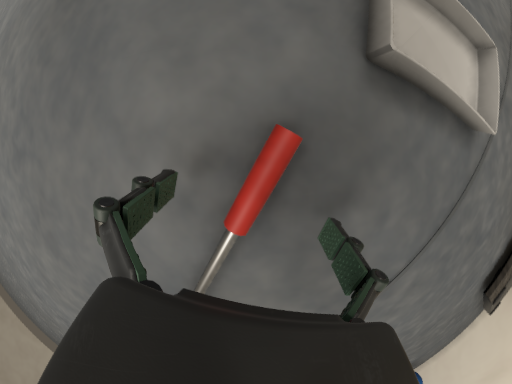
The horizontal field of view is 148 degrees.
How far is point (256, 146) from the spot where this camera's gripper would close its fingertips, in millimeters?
61

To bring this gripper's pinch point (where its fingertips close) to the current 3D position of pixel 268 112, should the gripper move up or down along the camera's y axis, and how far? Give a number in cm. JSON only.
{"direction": "up", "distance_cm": 8.9}

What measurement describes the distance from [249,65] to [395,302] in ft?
1.52

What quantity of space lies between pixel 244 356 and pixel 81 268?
43.3 cm

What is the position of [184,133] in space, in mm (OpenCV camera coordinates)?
(-72, -59, 185)

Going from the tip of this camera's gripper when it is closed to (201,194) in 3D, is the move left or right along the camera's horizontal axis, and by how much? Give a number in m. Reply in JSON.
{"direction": "left", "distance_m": 0.055}

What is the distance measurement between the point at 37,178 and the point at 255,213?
0.40 meters

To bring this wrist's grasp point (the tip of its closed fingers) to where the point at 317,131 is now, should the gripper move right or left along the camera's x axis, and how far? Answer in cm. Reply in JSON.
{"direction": "right", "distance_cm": 6.4}

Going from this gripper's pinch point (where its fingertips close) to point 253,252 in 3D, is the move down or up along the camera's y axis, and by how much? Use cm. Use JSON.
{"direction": "down", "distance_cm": 6.0}

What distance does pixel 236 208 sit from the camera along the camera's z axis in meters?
0.19

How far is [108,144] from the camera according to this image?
0.611ft

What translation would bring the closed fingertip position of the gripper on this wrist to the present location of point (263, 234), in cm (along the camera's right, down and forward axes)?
(1.2, 3.5, 5.4)

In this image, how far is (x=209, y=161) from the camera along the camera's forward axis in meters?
0.20

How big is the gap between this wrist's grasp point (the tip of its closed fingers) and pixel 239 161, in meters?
0.05

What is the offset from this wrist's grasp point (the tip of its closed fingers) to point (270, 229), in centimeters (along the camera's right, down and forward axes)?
(2.0, 2.9, 5.1)

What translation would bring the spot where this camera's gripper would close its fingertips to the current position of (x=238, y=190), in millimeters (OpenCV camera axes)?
(-15, -15, 35)

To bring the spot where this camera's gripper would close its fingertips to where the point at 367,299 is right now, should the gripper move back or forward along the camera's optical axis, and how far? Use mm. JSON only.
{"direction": "back", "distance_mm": 89}

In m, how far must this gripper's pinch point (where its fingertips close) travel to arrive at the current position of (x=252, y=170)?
0.03

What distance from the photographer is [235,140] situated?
187mm

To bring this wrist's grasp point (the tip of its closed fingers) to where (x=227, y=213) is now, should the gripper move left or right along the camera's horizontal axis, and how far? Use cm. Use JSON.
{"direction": "left", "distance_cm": 2.8}
